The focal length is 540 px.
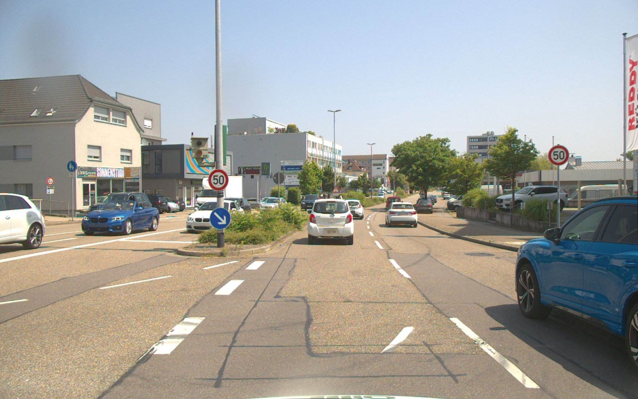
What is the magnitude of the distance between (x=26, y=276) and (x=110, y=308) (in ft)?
13.5

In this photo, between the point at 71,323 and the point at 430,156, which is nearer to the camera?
the point at 71,323

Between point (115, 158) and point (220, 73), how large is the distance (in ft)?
131

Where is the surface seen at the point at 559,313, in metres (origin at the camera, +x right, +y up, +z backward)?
(2.84, -1.35, -6.49)

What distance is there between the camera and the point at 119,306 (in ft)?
25.1

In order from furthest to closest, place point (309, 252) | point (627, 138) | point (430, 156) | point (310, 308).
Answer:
point (430, 156)
point (627, 138)
point (309, 252)
point (310, 308)

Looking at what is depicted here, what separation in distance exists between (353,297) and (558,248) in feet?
10.9

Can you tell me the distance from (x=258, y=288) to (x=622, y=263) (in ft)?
19.3

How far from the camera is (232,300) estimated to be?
26.9 feet

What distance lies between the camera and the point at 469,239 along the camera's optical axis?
21.7 metres

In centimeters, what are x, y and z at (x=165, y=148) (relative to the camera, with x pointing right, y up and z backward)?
(-1840, 524, -6222)

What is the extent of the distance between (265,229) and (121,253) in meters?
4.88

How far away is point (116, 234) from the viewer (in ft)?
71.4

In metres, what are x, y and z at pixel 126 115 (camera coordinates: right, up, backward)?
(-19.56, 7.58, -53.13)

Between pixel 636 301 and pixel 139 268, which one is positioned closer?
pixel 636 301

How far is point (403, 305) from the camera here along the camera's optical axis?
26.4 ft

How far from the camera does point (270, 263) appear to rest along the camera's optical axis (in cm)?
1309

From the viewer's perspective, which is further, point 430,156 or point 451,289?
point 430,156

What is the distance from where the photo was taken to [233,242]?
55.1 feet

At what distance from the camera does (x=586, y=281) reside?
19.2ft

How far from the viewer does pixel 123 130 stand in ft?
172

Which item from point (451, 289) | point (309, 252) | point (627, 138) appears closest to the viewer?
point (451, 289)

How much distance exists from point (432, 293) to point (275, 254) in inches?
275
